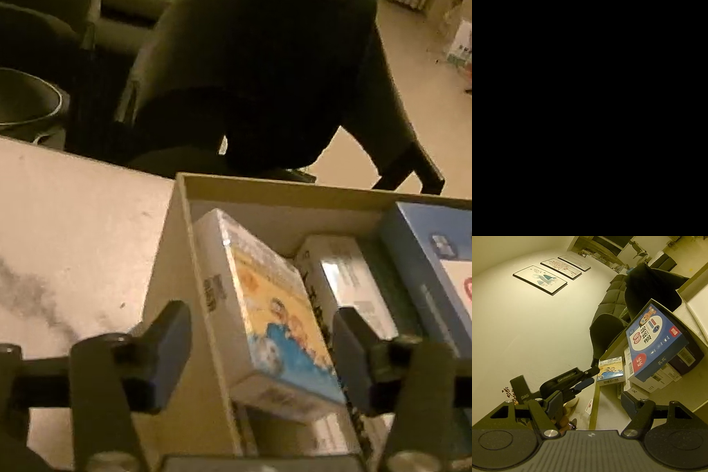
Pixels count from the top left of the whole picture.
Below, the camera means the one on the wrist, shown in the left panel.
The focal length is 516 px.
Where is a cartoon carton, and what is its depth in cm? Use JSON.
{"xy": [267, 320], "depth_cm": 18.7}
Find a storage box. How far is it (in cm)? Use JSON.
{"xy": [191, 265], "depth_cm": 19.7}
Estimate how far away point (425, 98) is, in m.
2.893
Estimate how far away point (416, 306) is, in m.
0.255
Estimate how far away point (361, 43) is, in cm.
84.3
